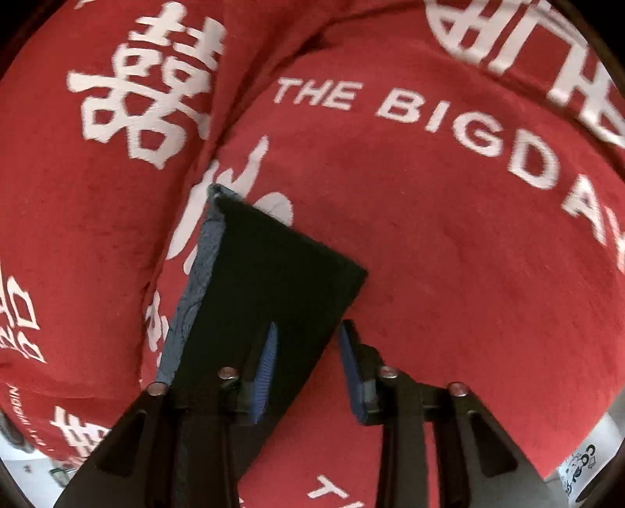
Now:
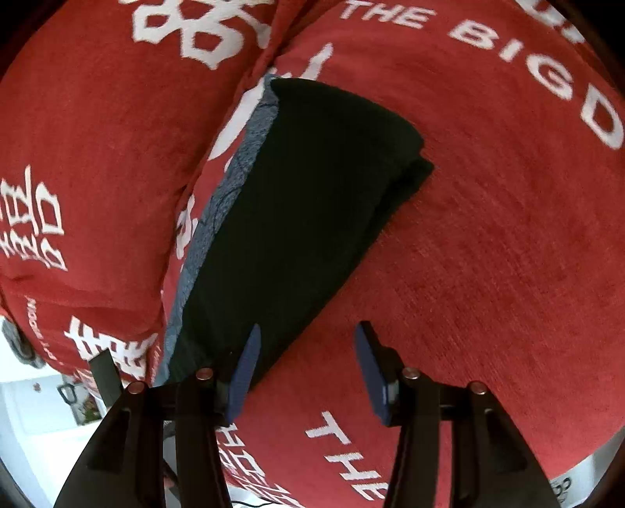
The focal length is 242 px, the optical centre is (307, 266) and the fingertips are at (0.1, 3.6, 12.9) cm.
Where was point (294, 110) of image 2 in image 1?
[238, 229]
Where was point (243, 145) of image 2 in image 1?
[197, 256]
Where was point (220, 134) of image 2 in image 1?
[175, 232]
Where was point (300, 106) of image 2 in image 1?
[242, 226]
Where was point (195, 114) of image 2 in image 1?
[149, 214]
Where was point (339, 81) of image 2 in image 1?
[276, 181]
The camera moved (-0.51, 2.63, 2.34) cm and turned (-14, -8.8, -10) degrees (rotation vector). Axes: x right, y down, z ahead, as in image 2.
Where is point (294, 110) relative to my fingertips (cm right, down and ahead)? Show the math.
Match in image 1: (238, 229)
Lens distortion: too large to triangulate
Depth by eye: about 14.0 cm
Right of the camera: about -0.8 cm
Down from the camera: about -10.7 cm
From the fingertips = (right, down, depth) - fingertips = (-0.8, -10.7, 14.0) - (0.1, 3.6, 12.9) = (-0.9, -14.3, 1.1) cm
Would closing now pinch that exact spot? no
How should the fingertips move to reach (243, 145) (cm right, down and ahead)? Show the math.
Match in image 1: (197, 256)
Lens distortion: too large to triangulate
Depth by eye: about 18.5 cm
Right of the camera: about -5.5 cm
Down from the camera: about -10.5 cm
From the fingertips = (right, down, depth) - fingertips = (-5.5, -10.5, 18.5) - (0.1, 3.6, 12.9) = (-5.6, -14.1, 5.6) cm
Would closing now pinch that exact spot? no
